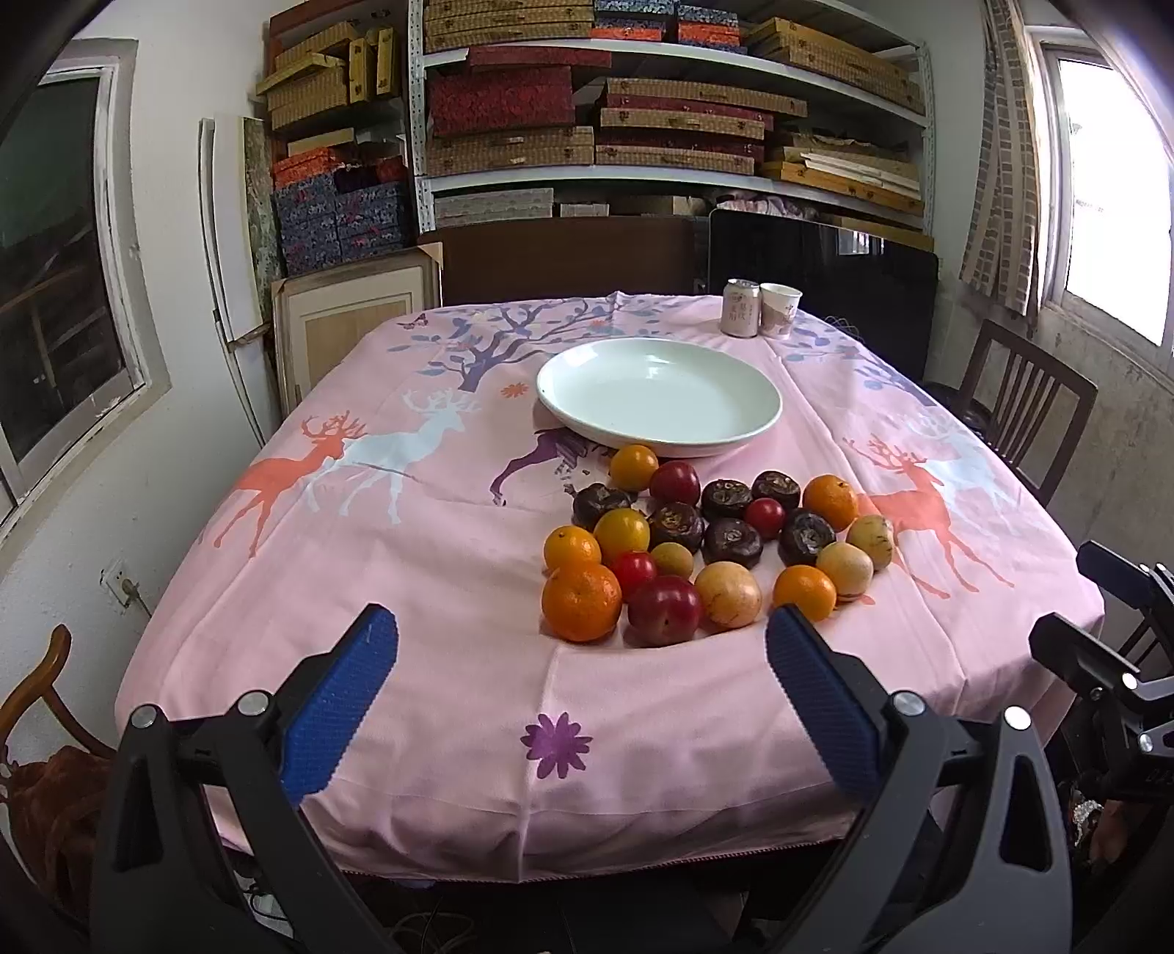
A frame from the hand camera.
Distance (the paper cup at pixel <780, 299>, the orange at pixel <580, 594>) = 627 millimetres.
the orange at pixel <580, 594> width across = 43 millimetres.
sensor-to-orange at pixel <580, 594> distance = 236 millimetres.
